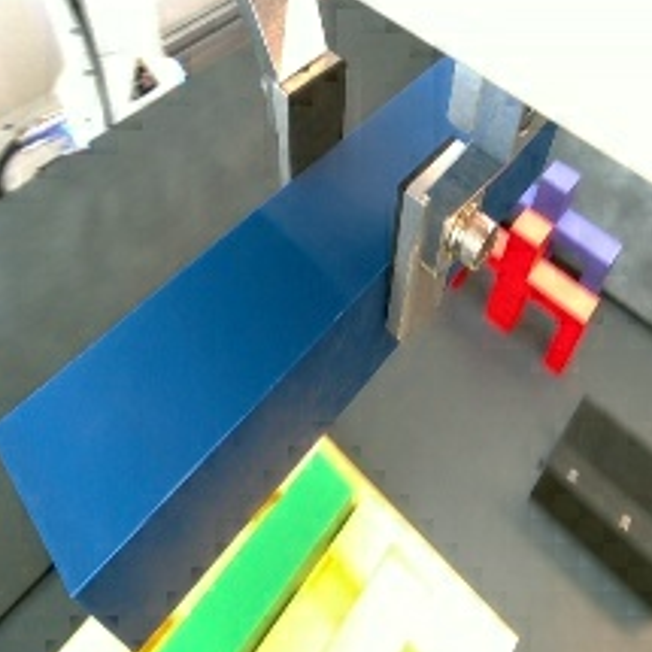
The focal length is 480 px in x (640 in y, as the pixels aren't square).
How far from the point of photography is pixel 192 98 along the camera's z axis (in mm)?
468

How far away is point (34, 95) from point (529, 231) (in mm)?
795

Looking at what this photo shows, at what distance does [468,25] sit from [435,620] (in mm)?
320

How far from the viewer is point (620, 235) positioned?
541 millimetres

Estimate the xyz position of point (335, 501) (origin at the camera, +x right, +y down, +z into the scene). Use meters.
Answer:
(0.007, 0.096, 0.341)

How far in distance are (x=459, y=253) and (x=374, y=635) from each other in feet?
0.884

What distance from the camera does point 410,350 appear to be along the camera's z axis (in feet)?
1.675

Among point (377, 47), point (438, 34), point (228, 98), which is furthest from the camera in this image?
point (377, 47)

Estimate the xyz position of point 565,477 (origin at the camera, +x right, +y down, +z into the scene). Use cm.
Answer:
(19.8, 9.4, 38.5)

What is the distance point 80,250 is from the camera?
16.02 inches

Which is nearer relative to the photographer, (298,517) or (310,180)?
(310,180)

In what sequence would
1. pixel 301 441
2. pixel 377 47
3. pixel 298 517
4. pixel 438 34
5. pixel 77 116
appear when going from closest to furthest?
pixel 438 34, pixel 301 441, pixel 298 517, pixel 77 116, pixel 377 47

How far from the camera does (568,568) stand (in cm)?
39.6

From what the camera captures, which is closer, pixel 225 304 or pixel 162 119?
pixel 225 304

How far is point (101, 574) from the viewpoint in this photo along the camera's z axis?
3.77 inches

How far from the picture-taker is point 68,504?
0.101 metres

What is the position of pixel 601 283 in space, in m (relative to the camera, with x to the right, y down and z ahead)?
(0.292, -0.034, 0.499)

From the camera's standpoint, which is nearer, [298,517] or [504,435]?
[298,517]

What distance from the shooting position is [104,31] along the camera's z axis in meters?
0.504

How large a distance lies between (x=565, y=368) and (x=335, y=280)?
1.463ft

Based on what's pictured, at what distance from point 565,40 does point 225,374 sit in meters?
0.089

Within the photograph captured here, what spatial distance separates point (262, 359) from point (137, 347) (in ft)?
0.105

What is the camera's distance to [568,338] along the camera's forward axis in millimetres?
467
